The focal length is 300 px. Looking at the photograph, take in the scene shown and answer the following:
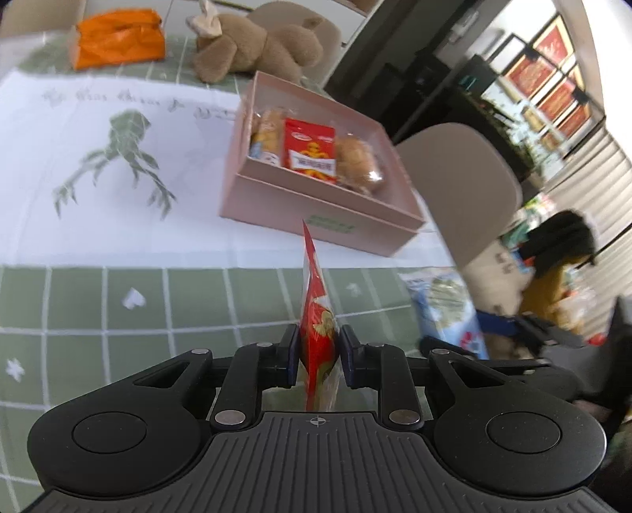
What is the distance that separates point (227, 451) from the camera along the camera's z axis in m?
0.049

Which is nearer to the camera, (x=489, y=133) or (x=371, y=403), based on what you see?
(x=371, y=403)

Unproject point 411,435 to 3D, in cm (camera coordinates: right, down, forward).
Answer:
(2.1, 3.8, 5.4)

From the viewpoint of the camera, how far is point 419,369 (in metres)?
0.090

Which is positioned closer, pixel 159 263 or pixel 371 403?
pixel 159 263

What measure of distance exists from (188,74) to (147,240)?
12.58 inches

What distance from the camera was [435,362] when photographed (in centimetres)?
8.6

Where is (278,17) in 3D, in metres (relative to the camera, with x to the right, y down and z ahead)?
(-0.123, -0.797, 0.716)

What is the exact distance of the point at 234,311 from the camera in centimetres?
21.3

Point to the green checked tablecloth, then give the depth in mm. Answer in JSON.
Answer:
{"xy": [118, 308], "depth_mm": 166}

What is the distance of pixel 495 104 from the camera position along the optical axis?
1639 millimetres

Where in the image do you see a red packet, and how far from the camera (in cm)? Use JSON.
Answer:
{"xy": [310, 152], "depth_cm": 31.4}

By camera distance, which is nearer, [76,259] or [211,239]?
[76,259]

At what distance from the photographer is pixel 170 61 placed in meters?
0.357

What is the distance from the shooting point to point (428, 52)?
5.821 ft

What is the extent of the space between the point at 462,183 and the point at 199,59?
0.711 metres

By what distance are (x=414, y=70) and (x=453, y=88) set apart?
34.8cm

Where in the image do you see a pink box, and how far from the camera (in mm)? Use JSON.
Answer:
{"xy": [316, 205], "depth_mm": 255}

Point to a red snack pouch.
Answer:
[316,315]

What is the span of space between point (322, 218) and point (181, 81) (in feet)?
1.011

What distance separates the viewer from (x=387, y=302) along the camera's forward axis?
11.82 inches
